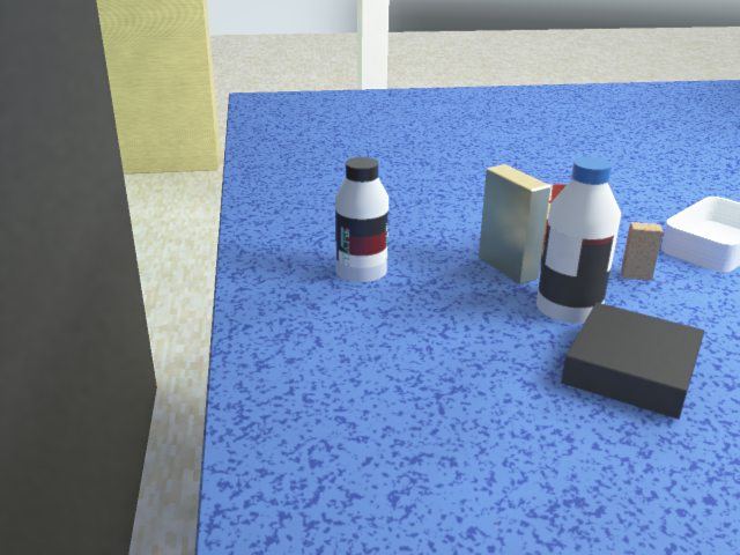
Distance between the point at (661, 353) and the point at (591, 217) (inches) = 4.7 inches
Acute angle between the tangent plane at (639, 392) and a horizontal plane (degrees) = 90 degrees
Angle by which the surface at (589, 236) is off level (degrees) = 90 degrees
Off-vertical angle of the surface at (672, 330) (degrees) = 90 degrees
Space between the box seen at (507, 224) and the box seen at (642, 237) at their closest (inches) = 3.2 inches
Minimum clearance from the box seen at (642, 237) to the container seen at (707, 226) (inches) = 2.1 inches
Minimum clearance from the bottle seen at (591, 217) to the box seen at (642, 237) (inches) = 2.1 inches
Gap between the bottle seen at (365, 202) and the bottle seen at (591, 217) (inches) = 5.6 inches
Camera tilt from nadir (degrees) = 61 degrees
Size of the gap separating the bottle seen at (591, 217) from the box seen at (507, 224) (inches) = 0.9 inches
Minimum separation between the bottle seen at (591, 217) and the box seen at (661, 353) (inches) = 0.3 inches
